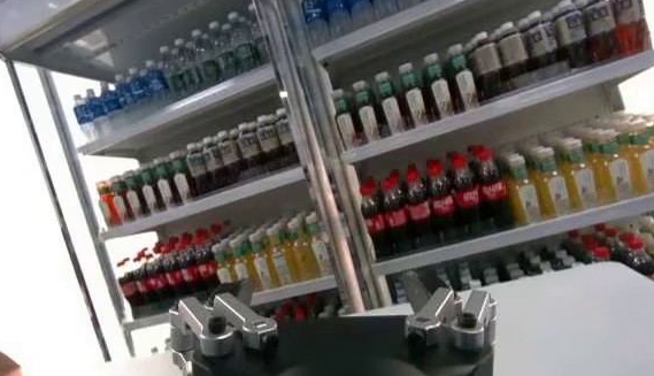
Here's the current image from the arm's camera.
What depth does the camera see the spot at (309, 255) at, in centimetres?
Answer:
124.7
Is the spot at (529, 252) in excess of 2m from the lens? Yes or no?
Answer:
no
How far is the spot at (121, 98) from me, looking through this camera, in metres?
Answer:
1.457
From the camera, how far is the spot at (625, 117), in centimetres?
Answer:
117.6
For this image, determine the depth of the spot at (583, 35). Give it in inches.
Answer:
41.0
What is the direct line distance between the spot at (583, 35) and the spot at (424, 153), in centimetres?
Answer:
58.4
